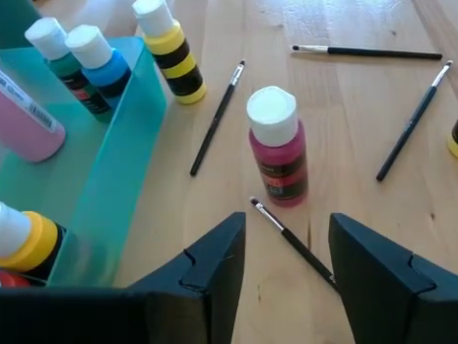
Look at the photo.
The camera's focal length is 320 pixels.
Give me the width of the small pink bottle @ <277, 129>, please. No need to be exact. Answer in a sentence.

To fit around the small pink bottle @ <277, 129>, the fingers should spread 31 mm.

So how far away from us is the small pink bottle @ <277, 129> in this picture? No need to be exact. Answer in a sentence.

The small pink bottle @ <277, 129> is at a depth of 169 mm.

